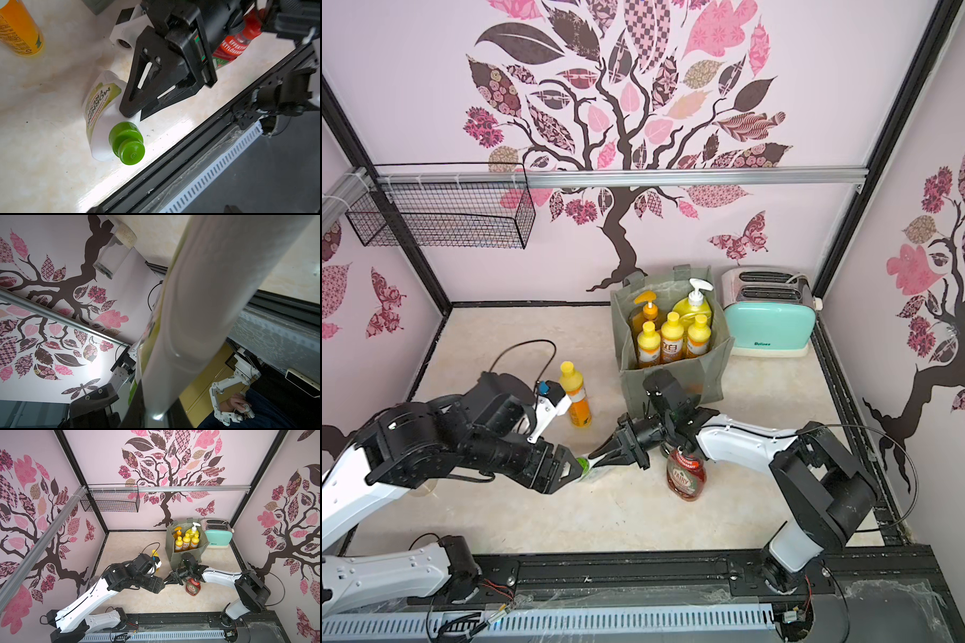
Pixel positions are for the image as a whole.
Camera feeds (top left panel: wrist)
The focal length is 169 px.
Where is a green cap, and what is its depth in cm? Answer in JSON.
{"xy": [127, 144], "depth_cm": 15.0}
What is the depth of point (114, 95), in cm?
19.6
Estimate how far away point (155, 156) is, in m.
0.374
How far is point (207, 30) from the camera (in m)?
0.157
